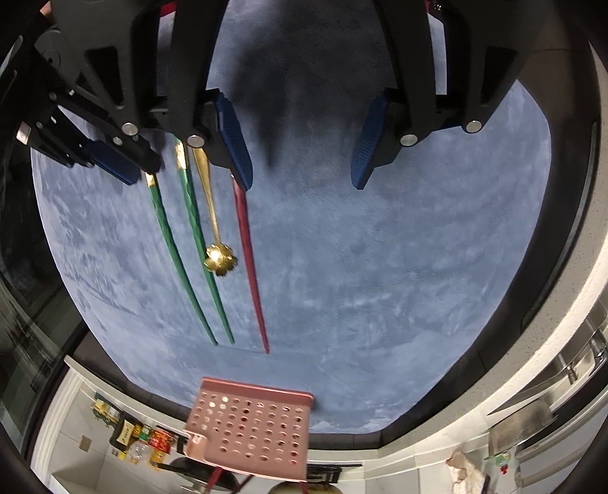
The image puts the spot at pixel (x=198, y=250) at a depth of 0.190 m.
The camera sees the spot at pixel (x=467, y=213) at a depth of 0.155 m.
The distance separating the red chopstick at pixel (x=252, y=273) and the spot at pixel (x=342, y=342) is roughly 0.124 m.
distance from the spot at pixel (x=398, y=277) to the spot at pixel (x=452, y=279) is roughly 0.057 m
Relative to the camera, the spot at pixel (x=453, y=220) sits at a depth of 0.159 m.
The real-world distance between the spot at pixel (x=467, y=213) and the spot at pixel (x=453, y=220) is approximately 0.015 m.
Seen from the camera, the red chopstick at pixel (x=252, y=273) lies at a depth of 0.197 m.
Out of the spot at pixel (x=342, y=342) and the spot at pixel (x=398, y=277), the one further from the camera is the spot at pixel (x=342, y=342).
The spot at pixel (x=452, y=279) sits 0.186 m from the camera.
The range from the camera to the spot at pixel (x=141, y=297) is 0.236 m.
